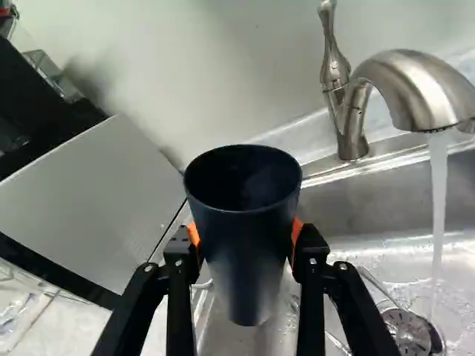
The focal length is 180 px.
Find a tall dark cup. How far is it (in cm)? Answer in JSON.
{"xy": [243, 187], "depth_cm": 17.1}
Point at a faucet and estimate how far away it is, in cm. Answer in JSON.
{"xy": [429, 98], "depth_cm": 12.0}
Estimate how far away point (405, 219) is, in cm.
35.3
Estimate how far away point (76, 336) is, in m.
0.399
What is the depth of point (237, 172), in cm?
16.5
